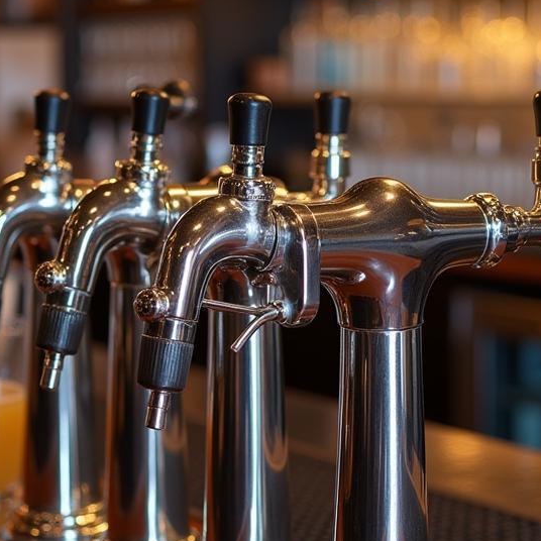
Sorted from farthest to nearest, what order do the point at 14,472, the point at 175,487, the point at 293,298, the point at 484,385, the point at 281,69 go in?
the point at 281,69 → the point at 484,385 → the point at 14,472 → the point at 175,487 → the point at 293,298

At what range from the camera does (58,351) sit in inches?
35.9

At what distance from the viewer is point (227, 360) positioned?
96cm

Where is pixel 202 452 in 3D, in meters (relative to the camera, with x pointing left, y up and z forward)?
(0.07, -0.19, 1.45)

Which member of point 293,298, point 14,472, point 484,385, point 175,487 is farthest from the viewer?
point 484,385

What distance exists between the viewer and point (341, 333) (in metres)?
0.89

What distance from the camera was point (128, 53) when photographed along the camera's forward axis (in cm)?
453

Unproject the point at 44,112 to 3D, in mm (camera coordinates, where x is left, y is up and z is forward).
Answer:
(175, 123, 1101)

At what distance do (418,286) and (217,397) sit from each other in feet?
0.59

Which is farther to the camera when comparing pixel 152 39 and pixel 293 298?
pixel 152 39

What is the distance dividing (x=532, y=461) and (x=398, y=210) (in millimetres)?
705

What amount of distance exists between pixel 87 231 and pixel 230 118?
0.15m

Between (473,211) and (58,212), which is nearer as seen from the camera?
(473,211)

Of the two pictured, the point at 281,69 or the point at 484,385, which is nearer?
the point at 484,385

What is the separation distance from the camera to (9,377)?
4.43 ft

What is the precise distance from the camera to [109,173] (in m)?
4.58

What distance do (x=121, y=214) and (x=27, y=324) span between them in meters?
0.34

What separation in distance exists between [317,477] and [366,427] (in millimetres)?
574

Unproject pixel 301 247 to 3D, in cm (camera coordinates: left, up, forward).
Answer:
(-2, 1, 82)

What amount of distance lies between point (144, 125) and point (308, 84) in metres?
3.13

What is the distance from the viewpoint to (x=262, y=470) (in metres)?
0.97

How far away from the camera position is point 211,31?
4099mm

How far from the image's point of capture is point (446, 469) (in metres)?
1.45
